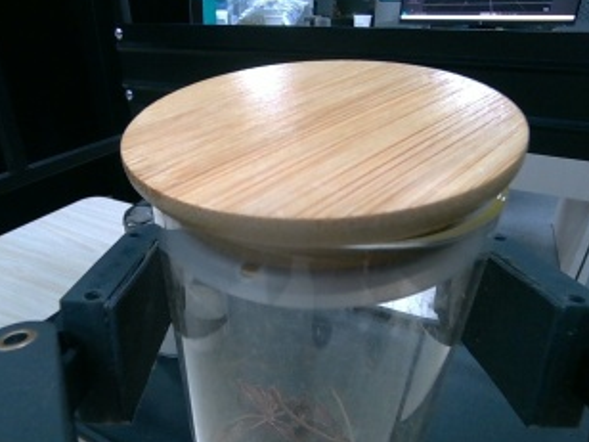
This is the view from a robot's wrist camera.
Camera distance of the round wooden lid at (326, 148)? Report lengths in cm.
5.5 centimeters
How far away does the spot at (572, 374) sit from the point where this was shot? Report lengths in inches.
2.8 inches
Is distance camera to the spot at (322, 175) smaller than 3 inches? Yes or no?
yes
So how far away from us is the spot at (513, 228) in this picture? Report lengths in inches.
75.9 inches
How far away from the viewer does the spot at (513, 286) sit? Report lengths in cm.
7.7 centimeters
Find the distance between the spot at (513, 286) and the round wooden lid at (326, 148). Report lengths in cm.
4.7 centimeters
